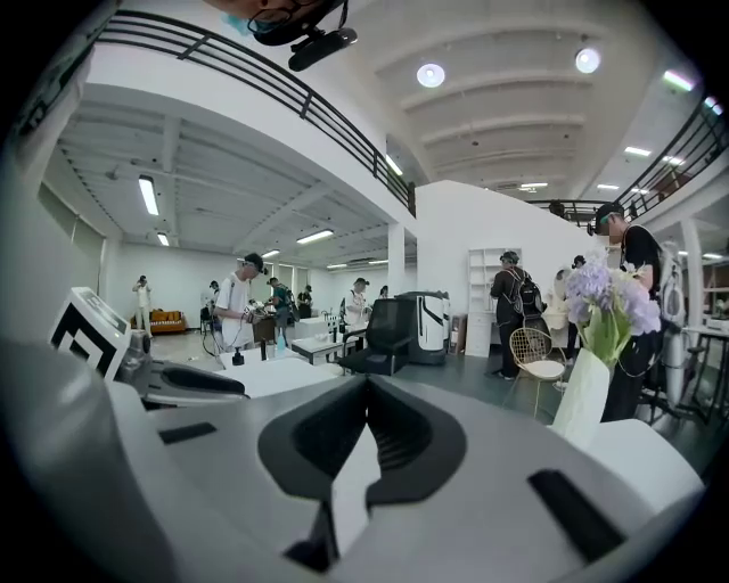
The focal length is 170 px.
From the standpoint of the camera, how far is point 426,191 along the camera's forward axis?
375.6 centimetres

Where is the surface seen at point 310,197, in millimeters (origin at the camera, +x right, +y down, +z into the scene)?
(-875, -1482, 2442)

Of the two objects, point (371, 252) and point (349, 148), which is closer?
point (349, 148)

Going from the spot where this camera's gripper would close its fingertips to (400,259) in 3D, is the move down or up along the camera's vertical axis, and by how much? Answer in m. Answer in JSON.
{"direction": "up", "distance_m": 0.677}

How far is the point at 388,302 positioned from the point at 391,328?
0.311 m

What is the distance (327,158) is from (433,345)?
2863 mm

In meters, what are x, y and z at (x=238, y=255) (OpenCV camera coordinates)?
(-4.949, -1.396, 5.723)

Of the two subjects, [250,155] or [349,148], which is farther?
[349,148]

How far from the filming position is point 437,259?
3.588 metres

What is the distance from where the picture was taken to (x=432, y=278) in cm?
364.6

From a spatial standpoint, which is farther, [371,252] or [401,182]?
[371,252]

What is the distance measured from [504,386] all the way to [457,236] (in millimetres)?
2928

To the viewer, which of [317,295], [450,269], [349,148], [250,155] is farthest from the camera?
[317,295]

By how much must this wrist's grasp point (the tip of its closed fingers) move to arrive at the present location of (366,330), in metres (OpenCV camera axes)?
(0.010, 0.377, 1.737)

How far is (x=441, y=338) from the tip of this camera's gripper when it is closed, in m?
2.653

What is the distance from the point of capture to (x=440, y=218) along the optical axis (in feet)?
11.695

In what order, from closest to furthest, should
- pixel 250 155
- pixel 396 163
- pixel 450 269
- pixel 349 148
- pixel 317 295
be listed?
pixel 250 155
pixel 349 148
pixel 450 269
pixel 396 163
pixel 317 295

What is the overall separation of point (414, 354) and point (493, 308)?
6.007ft

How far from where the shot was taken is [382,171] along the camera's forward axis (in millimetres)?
3043

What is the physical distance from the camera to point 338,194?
2.658 meters

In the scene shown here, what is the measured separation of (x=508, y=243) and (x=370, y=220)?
115.37 inches

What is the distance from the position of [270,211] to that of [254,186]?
2.959 feet

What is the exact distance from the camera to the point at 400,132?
3.569 metres

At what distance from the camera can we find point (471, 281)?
10.069 feet

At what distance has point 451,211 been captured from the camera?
3.400 m

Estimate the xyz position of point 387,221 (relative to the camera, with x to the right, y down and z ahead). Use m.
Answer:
(0.422, -1.348, 3.151)

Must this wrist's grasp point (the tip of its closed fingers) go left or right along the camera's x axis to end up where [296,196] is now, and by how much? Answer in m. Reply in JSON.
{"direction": "left", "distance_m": 1.188}
